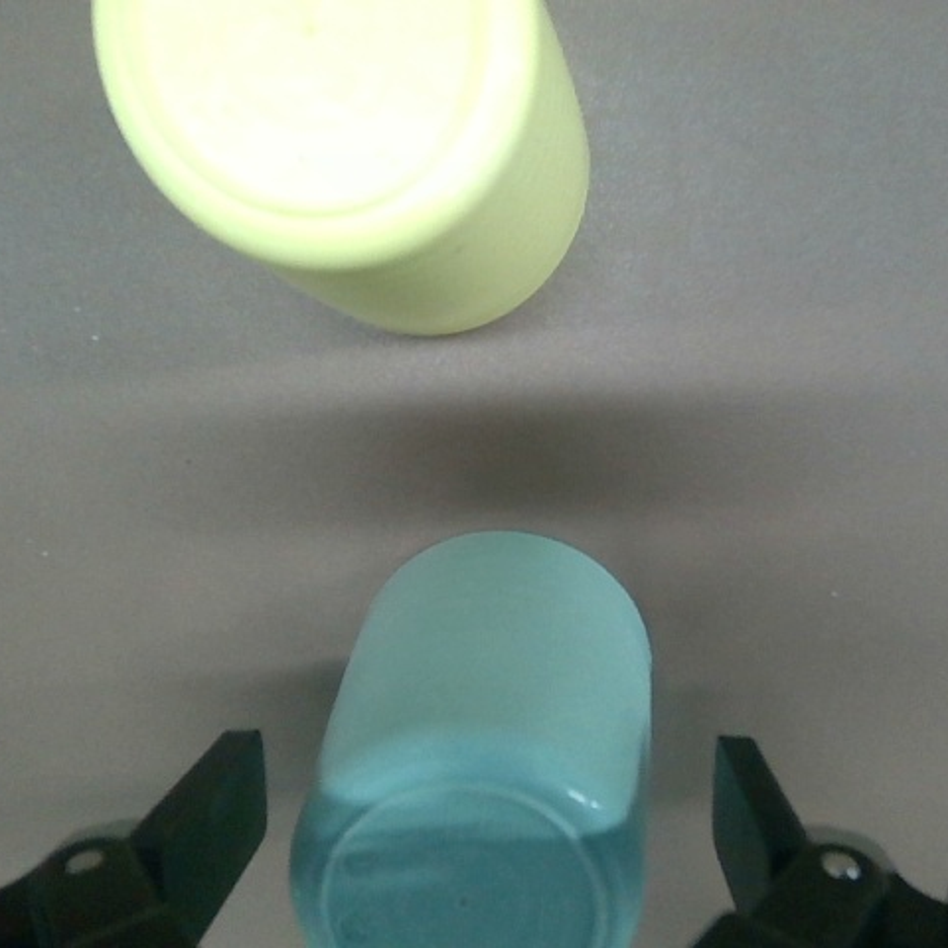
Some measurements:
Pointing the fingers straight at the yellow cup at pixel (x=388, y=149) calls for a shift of 1.0 centimetres to the left and 10.8 centimetres up.
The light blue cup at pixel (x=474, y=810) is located 5.3 centimetres from the end effector's fingertips.
